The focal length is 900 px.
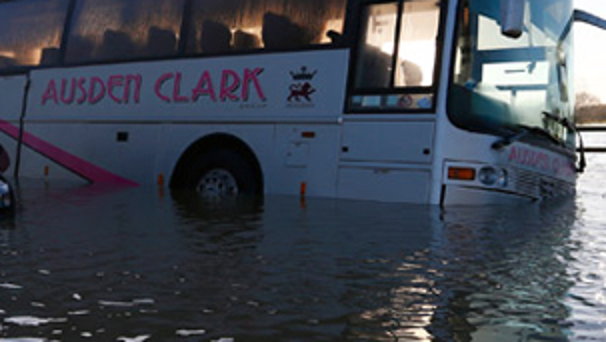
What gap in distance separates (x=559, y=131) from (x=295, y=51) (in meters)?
3.27

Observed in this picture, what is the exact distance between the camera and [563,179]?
36.4 ft

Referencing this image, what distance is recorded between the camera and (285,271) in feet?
19.5

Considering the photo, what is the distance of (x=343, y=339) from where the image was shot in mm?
3981

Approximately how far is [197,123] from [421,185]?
3471 millimetres

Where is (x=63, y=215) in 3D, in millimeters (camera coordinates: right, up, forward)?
(-2594, -474, 9570)

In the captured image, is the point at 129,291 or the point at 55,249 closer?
the point at 129,291

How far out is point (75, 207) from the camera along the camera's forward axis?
1040cm

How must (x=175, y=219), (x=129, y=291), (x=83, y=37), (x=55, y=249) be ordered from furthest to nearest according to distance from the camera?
(x=83, y=37) → (x=175, y=219) → (x=55, y=249) → (x=129, y=291)

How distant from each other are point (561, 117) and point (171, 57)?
16.3ft

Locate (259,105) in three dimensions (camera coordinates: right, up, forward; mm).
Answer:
(-531, 788, 10773)

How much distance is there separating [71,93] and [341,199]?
550cm

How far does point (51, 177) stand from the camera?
13.8 meters

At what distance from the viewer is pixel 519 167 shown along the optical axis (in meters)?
9.92

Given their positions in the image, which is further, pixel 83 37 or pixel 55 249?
pixel 83 37

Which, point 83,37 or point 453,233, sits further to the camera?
point 83,37

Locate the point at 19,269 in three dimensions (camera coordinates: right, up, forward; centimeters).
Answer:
(-191, -66, 594)

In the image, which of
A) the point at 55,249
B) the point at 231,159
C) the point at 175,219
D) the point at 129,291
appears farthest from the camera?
the point at 231,159

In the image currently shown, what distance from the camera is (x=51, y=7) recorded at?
1383 centimetres

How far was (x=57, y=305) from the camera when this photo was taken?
15.5ft

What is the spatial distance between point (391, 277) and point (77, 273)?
2044 millimetres

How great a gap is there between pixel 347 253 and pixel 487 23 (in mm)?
3841

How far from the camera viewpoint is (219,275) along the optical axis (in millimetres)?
5811
